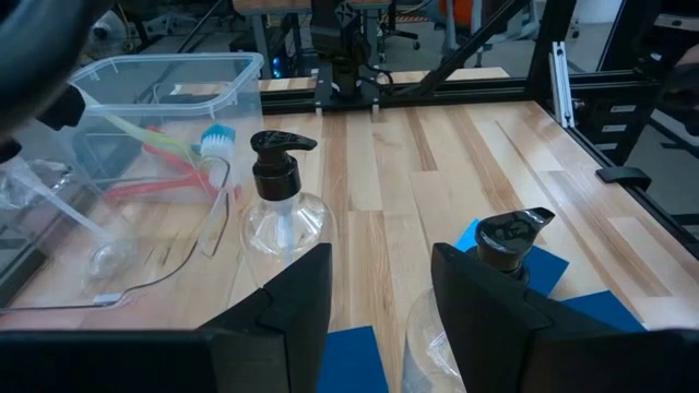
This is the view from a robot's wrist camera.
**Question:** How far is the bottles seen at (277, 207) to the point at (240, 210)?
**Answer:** 216 mm

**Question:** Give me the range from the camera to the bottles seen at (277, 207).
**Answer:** 255 mm

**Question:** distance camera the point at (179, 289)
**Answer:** 358 mm

